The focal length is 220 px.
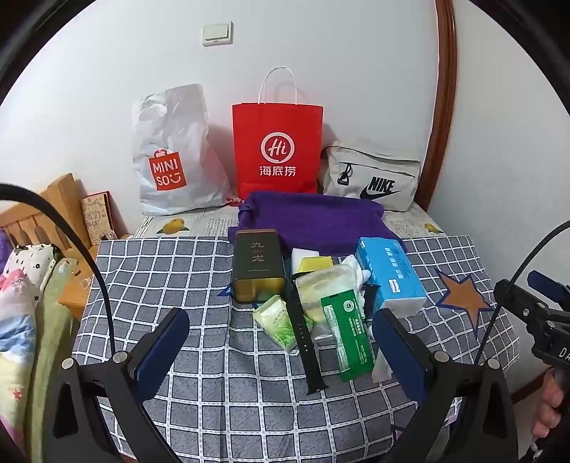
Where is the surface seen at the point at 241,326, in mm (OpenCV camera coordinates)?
(-60, 119, 311)

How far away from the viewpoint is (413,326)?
0.306 meters

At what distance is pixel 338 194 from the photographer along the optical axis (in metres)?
0.595

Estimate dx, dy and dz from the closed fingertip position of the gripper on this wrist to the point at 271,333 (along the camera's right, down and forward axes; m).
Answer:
(-0.013, 0.081, 0.151)

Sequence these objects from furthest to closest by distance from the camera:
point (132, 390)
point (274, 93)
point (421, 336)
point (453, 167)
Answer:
point (453, 167)
point (274, 93)
point (421, 336)
point (132, 390)

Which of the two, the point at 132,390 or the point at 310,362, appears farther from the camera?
the point at 310,362

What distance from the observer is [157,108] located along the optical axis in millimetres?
341

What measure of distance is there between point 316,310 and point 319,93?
2.033 ft

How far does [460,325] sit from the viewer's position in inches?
11.22

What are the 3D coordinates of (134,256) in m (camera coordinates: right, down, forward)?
(-0.316, 0.020, 0.396)

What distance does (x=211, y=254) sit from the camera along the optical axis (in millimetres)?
418

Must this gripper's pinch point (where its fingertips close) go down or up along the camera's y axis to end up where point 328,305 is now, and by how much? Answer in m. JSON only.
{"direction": "down", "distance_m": 0.045}

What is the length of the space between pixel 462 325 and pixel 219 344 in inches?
16.67

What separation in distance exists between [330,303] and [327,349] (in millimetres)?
67

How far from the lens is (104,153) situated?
0.552m

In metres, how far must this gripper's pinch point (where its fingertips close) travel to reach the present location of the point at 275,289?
0.202

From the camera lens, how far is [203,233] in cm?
48.7

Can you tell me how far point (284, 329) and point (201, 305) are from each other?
14.4cm

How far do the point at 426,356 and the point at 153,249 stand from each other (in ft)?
1.568

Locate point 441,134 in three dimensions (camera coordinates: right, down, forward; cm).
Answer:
(61.7, -43.3, 58.6)

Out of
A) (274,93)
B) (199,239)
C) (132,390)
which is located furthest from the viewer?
(274,93)

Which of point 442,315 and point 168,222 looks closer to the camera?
point 442,315

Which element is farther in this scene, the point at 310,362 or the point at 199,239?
the point at 199,239

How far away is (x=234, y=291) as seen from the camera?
327 millimetres

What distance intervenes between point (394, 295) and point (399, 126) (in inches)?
25.82

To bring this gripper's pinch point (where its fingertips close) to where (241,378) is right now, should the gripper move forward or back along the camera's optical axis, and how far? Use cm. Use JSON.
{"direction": "forward", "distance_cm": 10.9}

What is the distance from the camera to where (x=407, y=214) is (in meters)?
0.620
